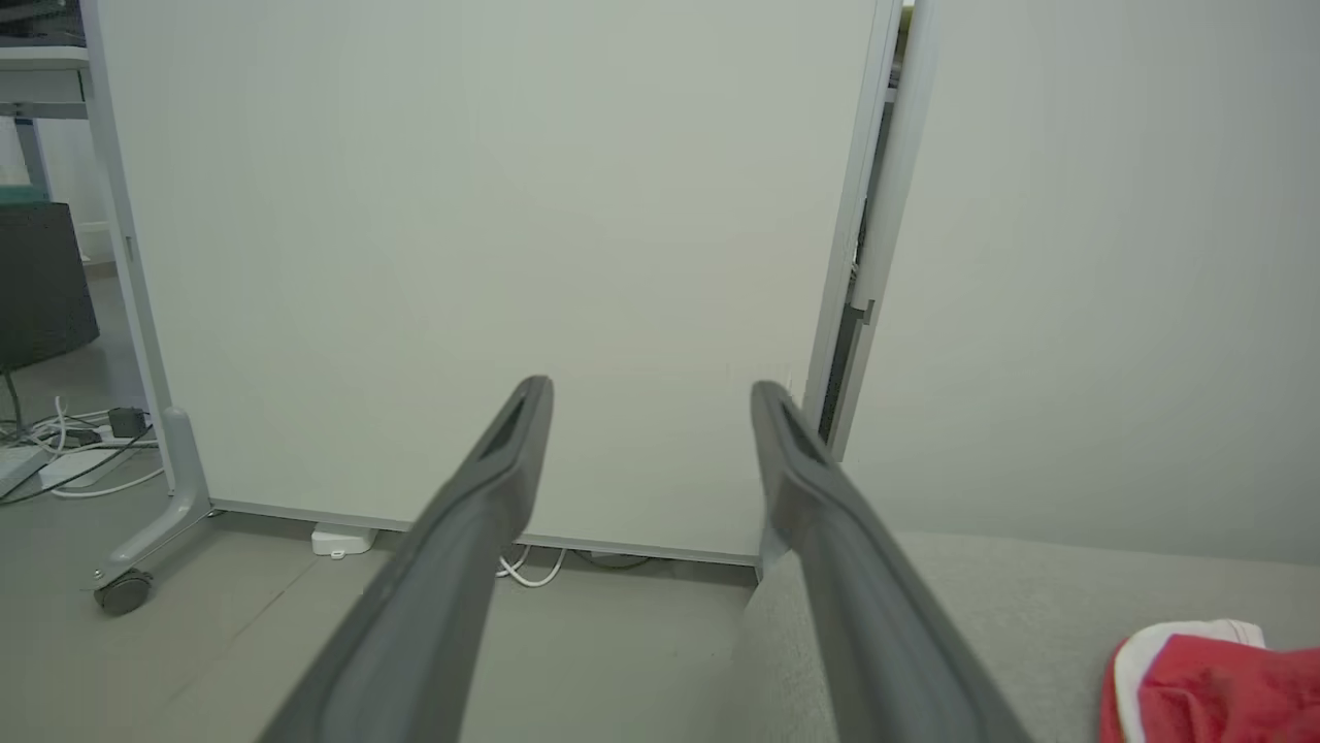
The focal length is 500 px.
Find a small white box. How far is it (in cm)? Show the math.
Location: (336, 540)
Edges: (311, 539), (371, 545)
Size in the image = √((371 − 311)² + (545 − 539)²) = 60 px
True size ≈ 10.0 cm
Distance = focal length × true size ÷ size in the image = 500 × 10.0 ÷ 60 = 83.3 cm
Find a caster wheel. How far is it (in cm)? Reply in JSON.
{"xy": [121, 596], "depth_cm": 68.5}
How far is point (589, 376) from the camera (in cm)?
72.0
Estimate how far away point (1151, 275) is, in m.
0.62
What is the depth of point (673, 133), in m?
0.61
